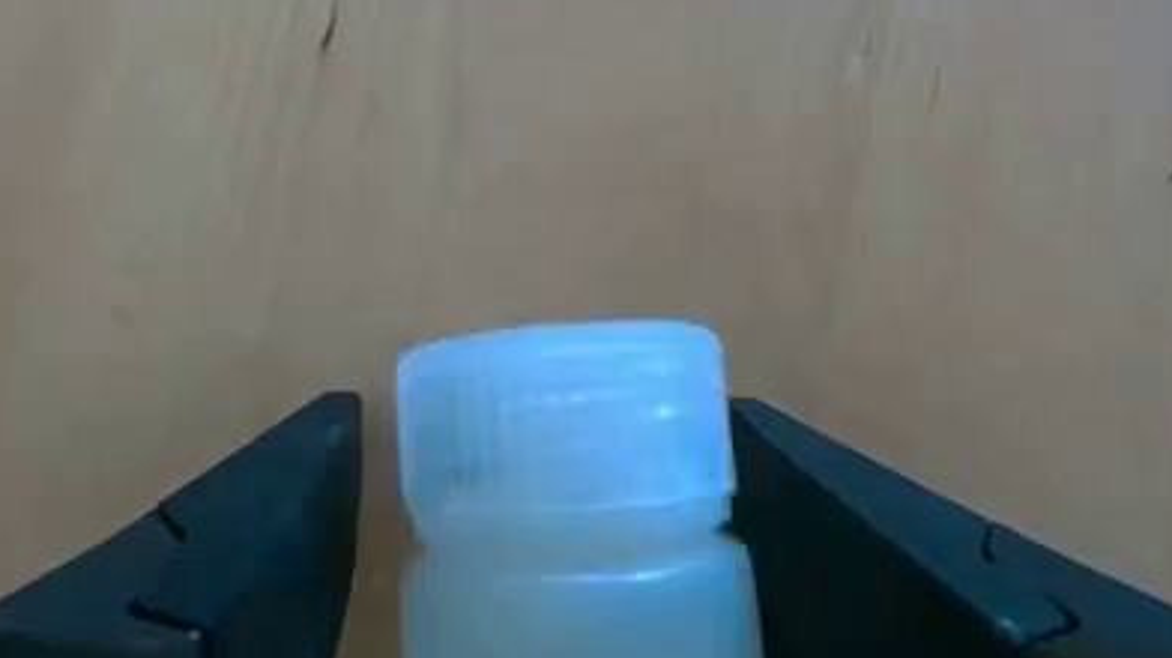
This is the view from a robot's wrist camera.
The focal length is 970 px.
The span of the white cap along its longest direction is 0.032m.
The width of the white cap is 0.017m.
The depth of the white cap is 0.085m.
